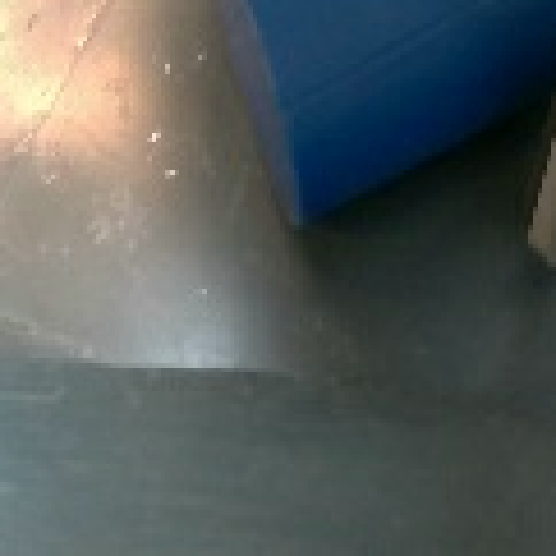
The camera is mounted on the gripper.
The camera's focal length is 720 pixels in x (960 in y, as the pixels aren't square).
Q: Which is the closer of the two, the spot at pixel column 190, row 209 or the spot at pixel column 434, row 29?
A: The spot at pixel column 434, row 29.
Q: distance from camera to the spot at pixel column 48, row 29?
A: 0.158 metres.
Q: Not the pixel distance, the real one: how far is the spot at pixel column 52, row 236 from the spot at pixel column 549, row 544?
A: 0.098 metres.
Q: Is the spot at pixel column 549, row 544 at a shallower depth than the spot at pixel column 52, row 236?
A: Yep.
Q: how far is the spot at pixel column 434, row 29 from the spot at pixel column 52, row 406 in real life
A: 0.074 metres.
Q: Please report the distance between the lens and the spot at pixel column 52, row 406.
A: 0.112 metres.
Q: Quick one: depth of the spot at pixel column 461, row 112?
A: 0.122 metres.
